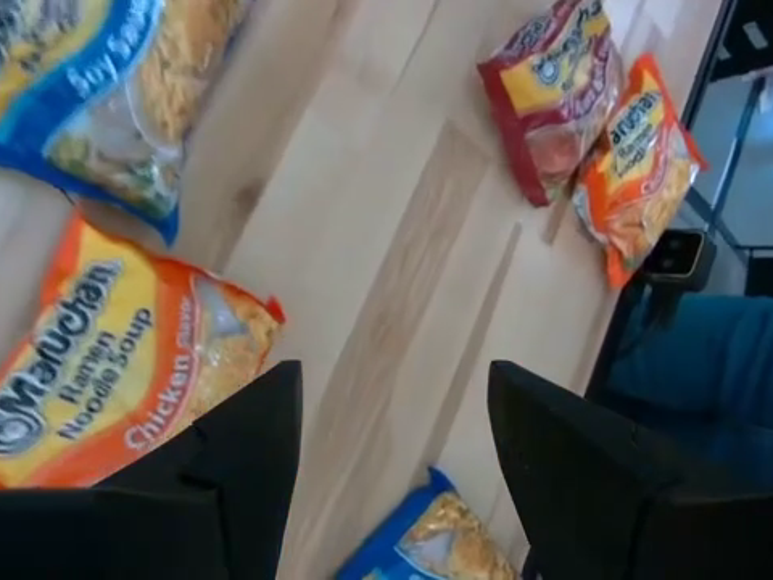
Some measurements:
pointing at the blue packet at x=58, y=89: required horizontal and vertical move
12.6 centimeters to the left, then 6.3 centimeters up
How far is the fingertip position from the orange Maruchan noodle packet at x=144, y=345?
around 14.9 centimeters
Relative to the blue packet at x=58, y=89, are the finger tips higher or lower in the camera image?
lower
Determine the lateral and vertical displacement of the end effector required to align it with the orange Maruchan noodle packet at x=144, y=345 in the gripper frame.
9.8 centimeters to the left, then 4.0 centimeters down
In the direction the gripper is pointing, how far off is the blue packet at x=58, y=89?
around 12.4 centimeters
